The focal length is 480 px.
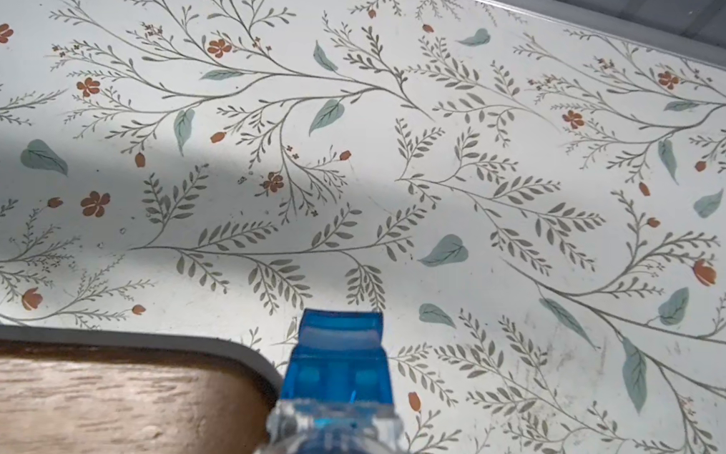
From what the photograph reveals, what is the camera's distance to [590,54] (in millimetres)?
385

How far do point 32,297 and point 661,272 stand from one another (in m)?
0.385

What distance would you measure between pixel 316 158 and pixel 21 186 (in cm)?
17.9

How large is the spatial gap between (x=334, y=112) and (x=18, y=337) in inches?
9.80

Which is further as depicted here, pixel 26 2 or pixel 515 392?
pixel 26 2

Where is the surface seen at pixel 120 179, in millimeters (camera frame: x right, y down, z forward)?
(-150, -28, 293)

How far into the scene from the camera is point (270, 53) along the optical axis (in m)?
0.341

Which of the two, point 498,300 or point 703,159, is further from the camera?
point 703,159

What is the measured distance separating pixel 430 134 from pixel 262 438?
0.837ft

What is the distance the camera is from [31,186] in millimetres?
283

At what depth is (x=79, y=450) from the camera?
4.31 inches

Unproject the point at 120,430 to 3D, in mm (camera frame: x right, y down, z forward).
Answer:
(-57, 44, 111)

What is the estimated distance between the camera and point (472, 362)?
0.284 meters

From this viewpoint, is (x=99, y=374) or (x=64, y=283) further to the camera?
(x=64, y=283)

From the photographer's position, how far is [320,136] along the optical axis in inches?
12.75

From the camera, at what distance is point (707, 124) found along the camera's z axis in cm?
37.6

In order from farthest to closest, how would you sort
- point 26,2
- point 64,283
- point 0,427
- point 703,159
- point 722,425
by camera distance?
1. point 703,159
2. point 26,2
3. point 722,425
4. point 64,283
5. point 0,427

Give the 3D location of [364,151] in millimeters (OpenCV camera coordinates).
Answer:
(0, -48, 324)

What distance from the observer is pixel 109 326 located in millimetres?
261

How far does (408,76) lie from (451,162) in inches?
2.75

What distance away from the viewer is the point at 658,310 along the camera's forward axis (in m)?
0.313

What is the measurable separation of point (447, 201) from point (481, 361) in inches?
3.80

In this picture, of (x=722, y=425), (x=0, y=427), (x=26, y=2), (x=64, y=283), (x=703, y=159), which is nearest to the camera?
(x=0, y=427)
